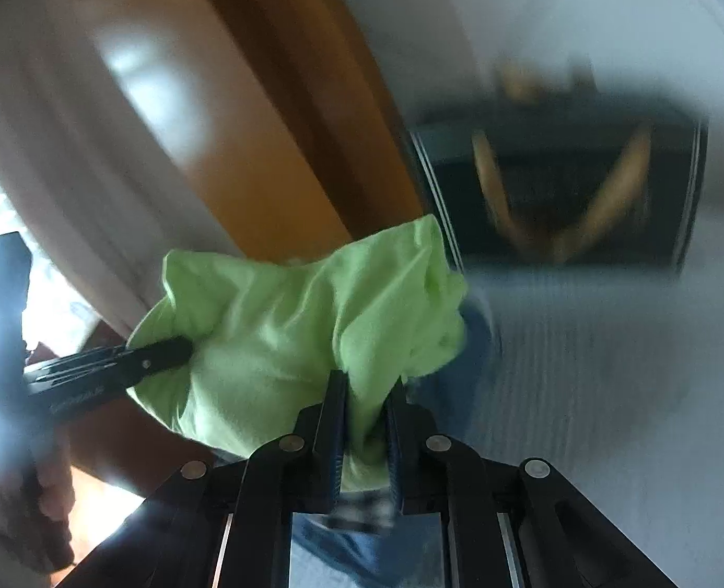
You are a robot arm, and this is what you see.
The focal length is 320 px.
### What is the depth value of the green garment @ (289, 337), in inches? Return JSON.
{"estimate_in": 5.7}

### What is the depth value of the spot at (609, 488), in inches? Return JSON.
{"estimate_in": 5.7}

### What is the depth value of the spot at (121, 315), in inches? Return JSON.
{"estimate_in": 28.3}

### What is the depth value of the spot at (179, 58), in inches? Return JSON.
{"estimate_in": 12.8}

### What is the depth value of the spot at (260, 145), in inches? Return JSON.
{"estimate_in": 17.3}

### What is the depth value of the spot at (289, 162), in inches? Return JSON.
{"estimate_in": 17.9}

